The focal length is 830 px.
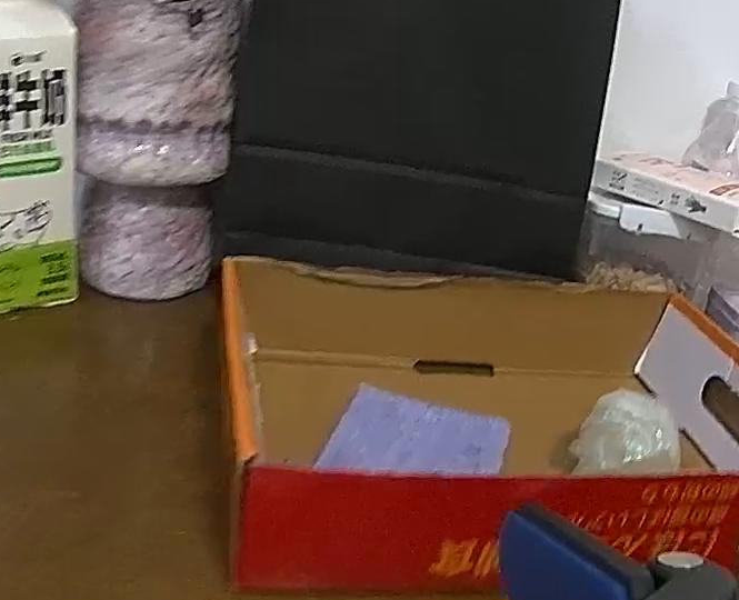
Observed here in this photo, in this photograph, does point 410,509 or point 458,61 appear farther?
point 458,61

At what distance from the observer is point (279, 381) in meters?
0.524

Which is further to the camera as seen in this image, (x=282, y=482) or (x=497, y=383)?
(x=497, y=383)

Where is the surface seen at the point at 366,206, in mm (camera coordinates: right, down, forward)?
(-2, -66, 585)

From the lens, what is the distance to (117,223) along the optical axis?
58.5cm

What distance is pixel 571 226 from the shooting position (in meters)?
0.588

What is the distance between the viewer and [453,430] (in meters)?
0.490

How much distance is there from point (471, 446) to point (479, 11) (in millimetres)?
286

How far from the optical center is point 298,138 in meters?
0.568

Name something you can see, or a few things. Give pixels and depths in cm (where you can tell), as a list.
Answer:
- purple cloth (413,431): 48.3 cm
- milk carton (17,147): 51.2 cm
- black paper bag (419,89): 55.8 cm
- crumpled clear plastic bag (626,431)

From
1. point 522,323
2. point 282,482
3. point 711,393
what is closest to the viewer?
point 282,482

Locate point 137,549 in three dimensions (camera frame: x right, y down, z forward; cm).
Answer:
(-10.5, 11.6, 36.1)

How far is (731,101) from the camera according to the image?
644mm

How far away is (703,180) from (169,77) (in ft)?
1.330

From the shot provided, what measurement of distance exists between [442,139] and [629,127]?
8.26 inches

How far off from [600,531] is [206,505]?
19.3 centimetres

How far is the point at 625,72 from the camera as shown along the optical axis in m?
0.662

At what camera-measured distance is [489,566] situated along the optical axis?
36.1 cm
